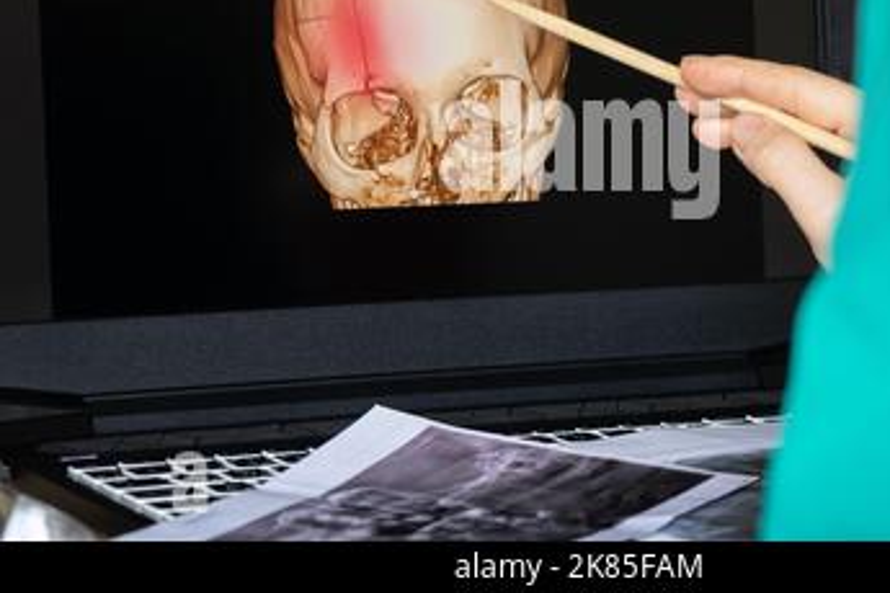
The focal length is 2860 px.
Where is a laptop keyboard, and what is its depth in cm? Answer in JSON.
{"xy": [256, 467], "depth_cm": 120.4}
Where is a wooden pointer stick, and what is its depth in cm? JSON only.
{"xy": [669, 73], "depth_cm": 108.6}
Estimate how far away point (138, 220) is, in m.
1.273
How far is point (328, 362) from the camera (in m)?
1.300
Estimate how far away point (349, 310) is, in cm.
130.2
